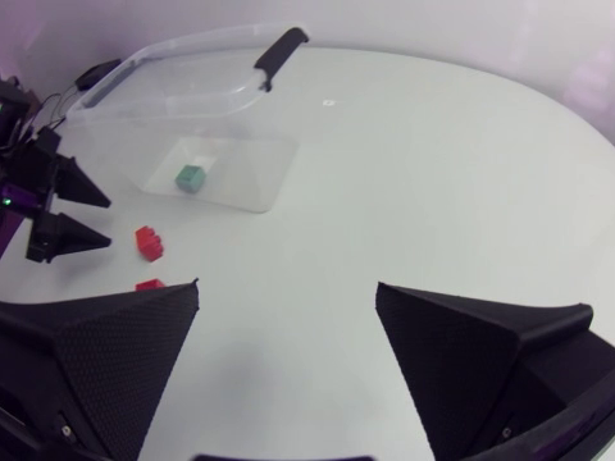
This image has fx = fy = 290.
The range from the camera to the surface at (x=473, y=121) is 41 cm.
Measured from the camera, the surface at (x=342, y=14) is 55 cm away.
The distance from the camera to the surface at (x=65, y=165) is 25 cm.
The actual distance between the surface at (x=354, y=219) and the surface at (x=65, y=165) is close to 36 cm.
